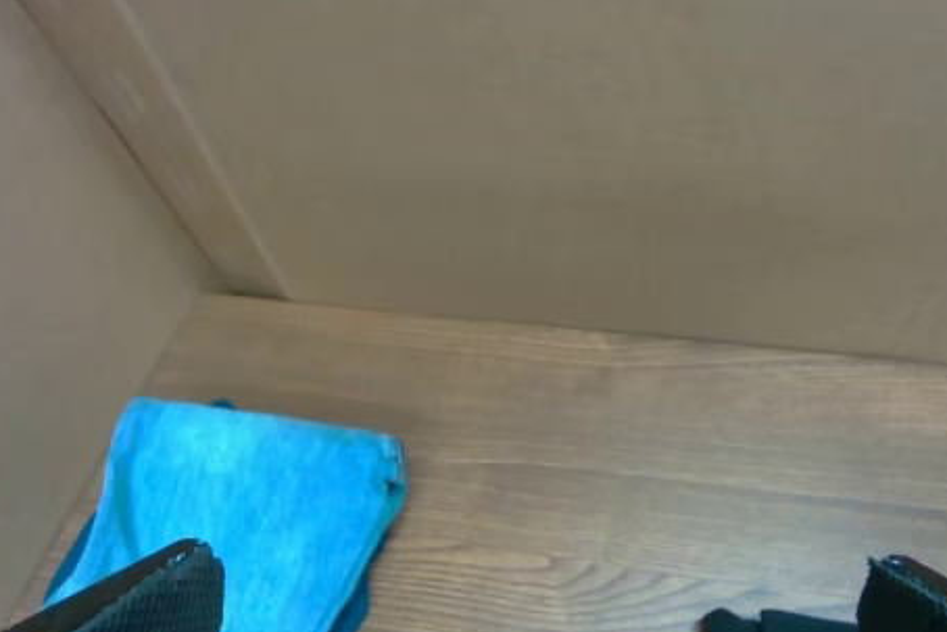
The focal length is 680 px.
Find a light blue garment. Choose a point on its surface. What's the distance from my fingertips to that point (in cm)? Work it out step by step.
Where the fingertips would meet: pixel (540, 579), depth: about 9.5 cm
Light blue garment: pixel (278, 487), depth: about 55.5 cm
Forward = object depth - fingertip depth = 55.5 - 9.5 = 46.0 cm
Right of the fingertips: about -22.0 cm
Down from the fingertips: about 8.8 cm
Straight-line distance = sqrt(forward^2 + right^2 + down^2) = sqrt(46.0^2 + (-22.0)^2 + 8.8^2) = 51.7 cm
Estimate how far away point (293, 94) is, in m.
0.548
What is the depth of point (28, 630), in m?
0.065
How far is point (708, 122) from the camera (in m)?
0.509
